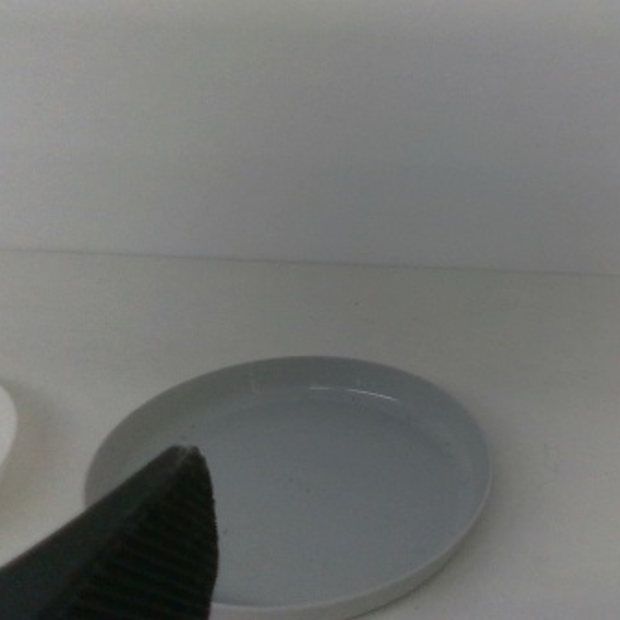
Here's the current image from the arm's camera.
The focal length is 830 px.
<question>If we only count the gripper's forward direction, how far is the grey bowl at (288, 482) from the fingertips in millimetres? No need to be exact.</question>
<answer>246 mm</answer>
